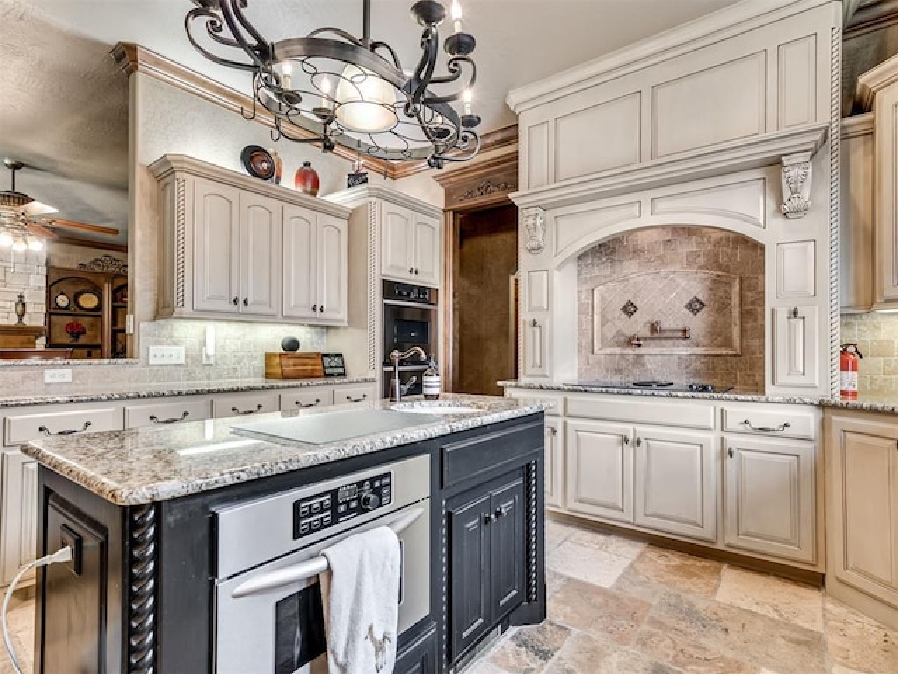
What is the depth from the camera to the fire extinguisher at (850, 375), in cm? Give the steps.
Edge pixels: (851, 343), (847, 400)
Physical size parallel to the image plane ≈ 29.9 cm
Size in the image = √((851 − 847)² + (400 − 343)²) = 57 px
Focal length ≈ 470 px
Depth = focal length × physical size / size in the image = 470 × 29.9 / 57 = 246.5 cm
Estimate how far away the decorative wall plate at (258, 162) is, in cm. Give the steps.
Edge pixels: (240, 161), (275, 161)
Physical size parallel to the image plane ≈ 27.7 cm
Size in the image = 275 − 240 = 35 px
Depth = focal length × physical size / size in the image = 470 × 27.7 / 35 = 372.0 cm
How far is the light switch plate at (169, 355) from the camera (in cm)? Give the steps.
Edge pixels: (148, 355), (185, 355)
Physical size parallel to the image plane ≈ 26.0 cm
Size in the image = 185 − 148 = 37 px
Depth = focal length × physical size / size in the image = 470 × 26.0 / 37 = 330.3 cm
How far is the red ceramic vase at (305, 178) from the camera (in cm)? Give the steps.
Edge pixels: (307, 161), (307, 194)
Physical size parallel to the image plane ≈ 28.4 cm
Size in the image = 194 − 161 = 33 px
Depth = focal length × physical size / size in the image = 470 × 28.4 / 33 = 404.5 cm
